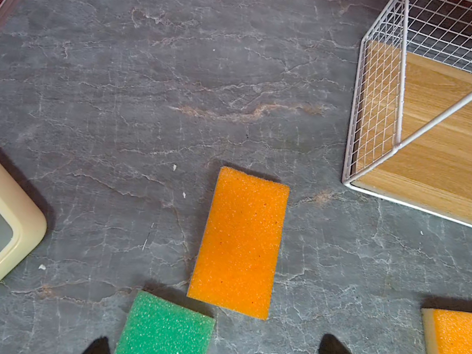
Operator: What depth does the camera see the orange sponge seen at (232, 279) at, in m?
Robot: 0.250m.
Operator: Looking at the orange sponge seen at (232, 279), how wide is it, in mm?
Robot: 68mm.
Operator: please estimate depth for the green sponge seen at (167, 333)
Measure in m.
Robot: 0.230m.
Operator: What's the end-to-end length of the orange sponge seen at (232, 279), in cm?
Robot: 11.4cm.
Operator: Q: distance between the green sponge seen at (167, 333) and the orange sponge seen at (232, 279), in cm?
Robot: 6.6cm.
